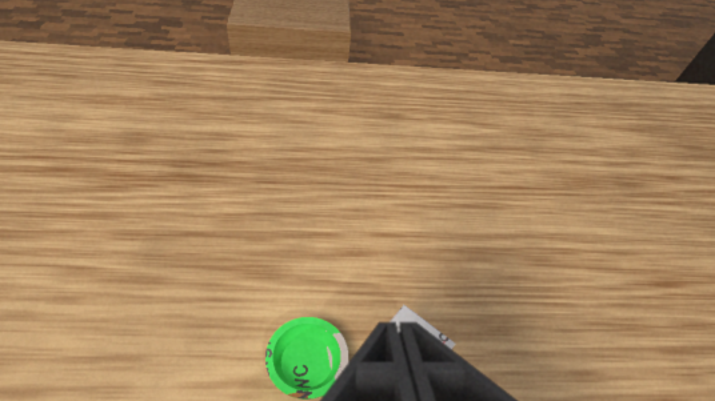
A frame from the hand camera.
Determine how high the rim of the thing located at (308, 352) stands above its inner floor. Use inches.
About 0.4 inches.
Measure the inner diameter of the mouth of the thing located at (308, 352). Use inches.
About 1.7 inches.
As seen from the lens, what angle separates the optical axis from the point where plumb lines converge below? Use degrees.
About 42°.
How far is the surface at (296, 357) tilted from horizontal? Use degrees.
About 0°.
